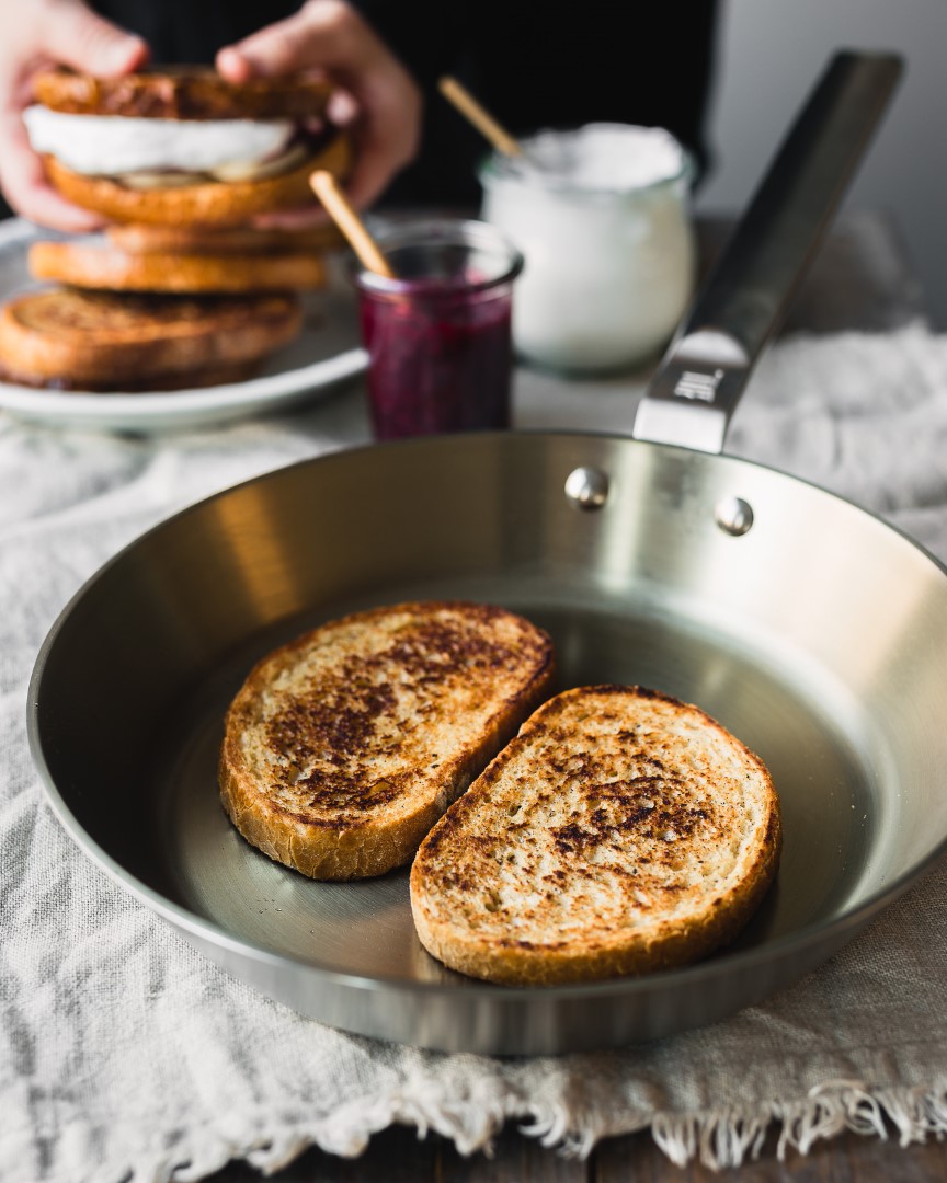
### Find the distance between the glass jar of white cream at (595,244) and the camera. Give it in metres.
0.738m.

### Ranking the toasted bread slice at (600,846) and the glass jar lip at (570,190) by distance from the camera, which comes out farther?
The glass jar lip.

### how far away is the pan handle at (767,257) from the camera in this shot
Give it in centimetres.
67.6cm.

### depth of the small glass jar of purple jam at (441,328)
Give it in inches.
27.2in.

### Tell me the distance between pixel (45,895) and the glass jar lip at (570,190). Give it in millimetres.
343mm.

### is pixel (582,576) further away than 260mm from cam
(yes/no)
Yes.

